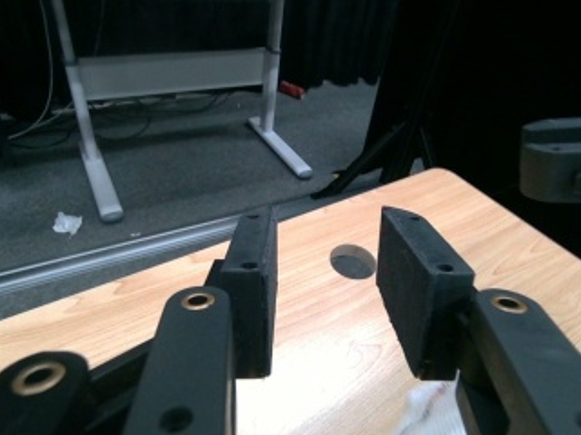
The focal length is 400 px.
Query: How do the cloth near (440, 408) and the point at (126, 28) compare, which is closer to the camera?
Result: That would be the cloth near (440, 408).
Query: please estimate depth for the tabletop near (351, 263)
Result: The camera is 0.42 meters from the tabletop near (351, 263).
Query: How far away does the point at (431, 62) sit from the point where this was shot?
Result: Depth: 1.26 meters.
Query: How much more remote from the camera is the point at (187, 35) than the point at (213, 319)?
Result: Estimated 1.64 meters.
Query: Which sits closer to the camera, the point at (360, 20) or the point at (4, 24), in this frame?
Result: Pretty sure it's the point at (4, 24).
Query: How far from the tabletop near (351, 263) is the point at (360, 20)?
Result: Straight line: 2.18 meters.
